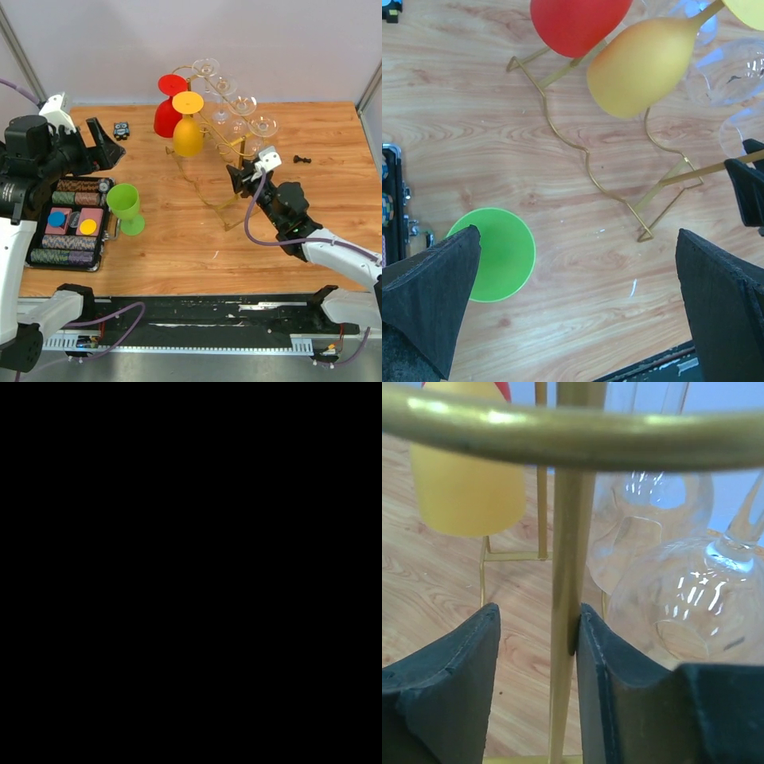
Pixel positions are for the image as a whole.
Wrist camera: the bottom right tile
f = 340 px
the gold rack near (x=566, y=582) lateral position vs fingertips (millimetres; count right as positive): 13
